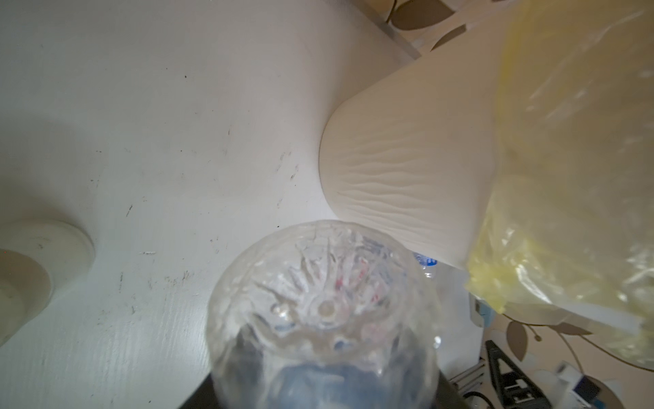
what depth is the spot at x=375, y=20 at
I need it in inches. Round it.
15 inches
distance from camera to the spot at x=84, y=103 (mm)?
203 millimeters
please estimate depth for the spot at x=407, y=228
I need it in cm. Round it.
24 centimeters
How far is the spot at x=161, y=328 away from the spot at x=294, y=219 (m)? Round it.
0.19 meters
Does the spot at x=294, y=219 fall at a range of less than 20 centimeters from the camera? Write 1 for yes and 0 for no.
0
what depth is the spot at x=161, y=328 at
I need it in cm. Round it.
25 centimeters
